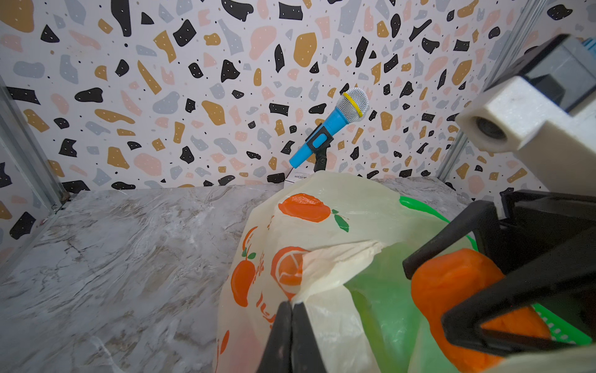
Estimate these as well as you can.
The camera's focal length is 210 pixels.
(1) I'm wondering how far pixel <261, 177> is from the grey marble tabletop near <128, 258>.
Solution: It's about 36.5 centimetres.
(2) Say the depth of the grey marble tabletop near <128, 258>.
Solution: Somewhere near 37.7 centimetres.
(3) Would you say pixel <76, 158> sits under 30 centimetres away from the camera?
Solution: no
